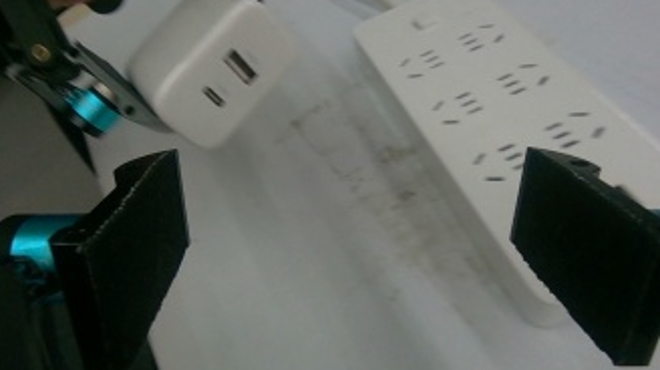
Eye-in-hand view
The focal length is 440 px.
### Does reaching the white plug adapter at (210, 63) with the camera take a longer move than reaching the power strip?
no

### Which vertical line of a 3x3 composition grid lies farther from the white plug adapter: right or left?
right

### If the camera were focused on the power strip, would switching to the white plug adapter mean focusing nearer?
yes

### Packing a shelf left to right in the order shown in the photo, does the white plug adapter go in before or after the power strip?
before

### Poking the power strip so it moves away from the image's vertical centre line: right or left side?
left

